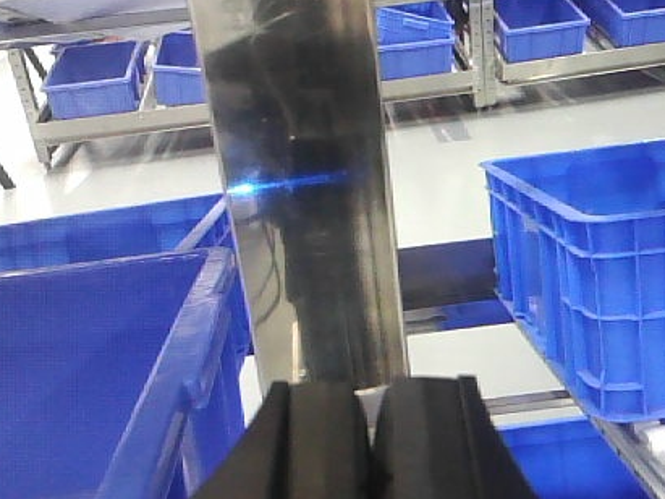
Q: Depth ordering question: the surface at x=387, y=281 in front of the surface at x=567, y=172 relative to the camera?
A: yes
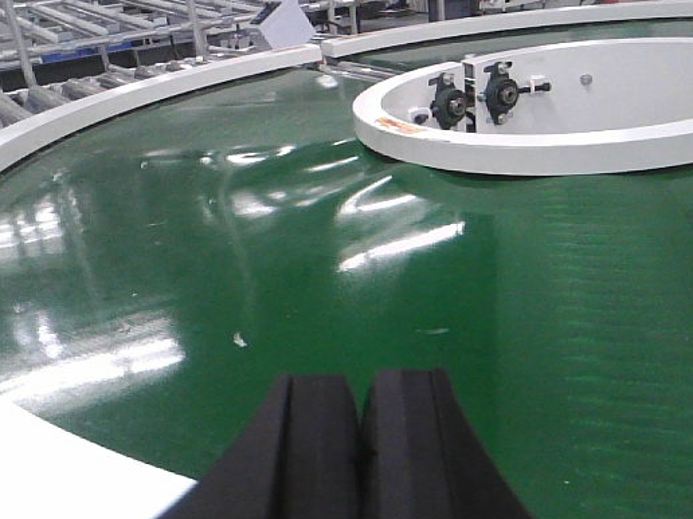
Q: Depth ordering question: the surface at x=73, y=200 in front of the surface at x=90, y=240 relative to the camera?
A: no
